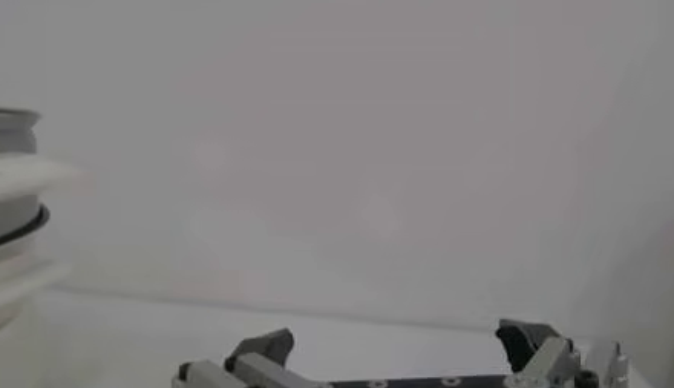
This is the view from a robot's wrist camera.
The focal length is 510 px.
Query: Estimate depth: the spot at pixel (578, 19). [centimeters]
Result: 50.8
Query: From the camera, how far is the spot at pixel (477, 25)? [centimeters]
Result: 52.3
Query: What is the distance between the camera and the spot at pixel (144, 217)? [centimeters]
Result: 61.4
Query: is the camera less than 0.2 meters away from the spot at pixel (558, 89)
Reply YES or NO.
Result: NO.
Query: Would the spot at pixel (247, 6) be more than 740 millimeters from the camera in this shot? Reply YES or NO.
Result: NO.
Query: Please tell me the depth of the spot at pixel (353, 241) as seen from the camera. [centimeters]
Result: 58.5
